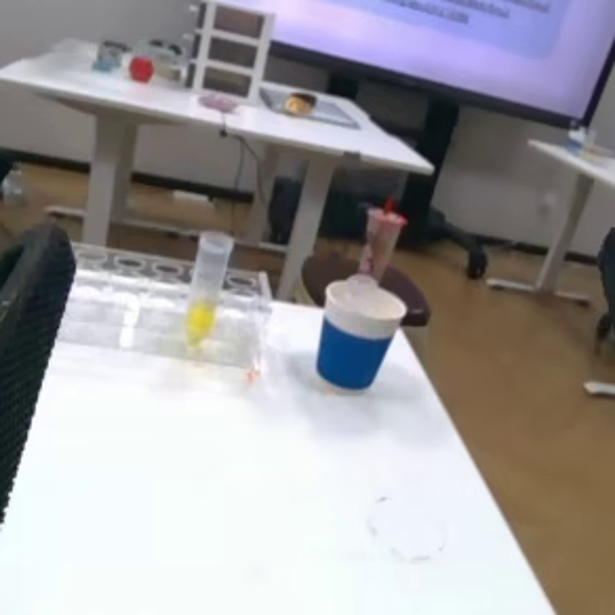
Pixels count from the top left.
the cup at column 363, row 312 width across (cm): 6.5
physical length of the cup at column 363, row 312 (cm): 11.0
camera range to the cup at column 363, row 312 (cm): 63.2
